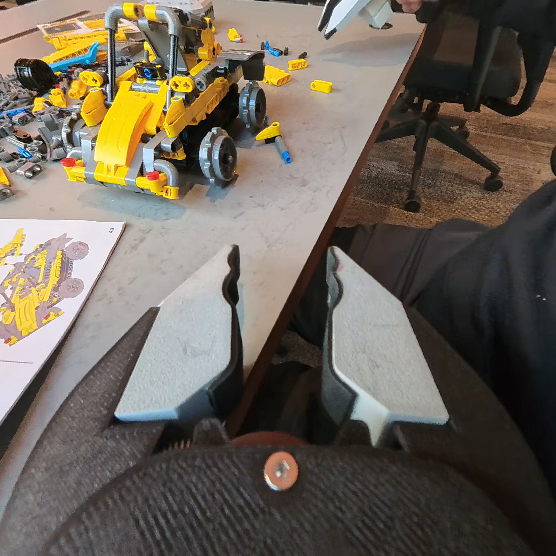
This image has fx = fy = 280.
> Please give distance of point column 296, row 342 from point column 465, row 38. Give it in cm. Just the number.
116.0
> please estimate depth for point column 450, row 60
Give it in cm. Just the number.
84.4
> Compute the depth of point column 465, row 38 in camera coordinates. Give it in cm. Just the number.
92.7
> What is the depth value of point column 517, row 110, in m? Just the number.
0.871
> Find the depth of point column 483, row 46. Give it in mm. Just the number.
732
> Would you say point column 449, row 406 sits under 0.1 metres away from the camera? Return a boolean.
True
